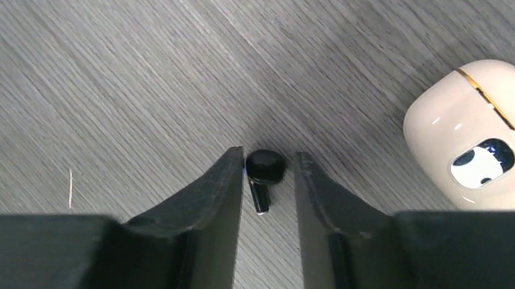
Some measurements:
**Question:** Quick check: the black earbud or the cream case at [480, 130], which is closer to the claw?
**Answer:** The black earbud

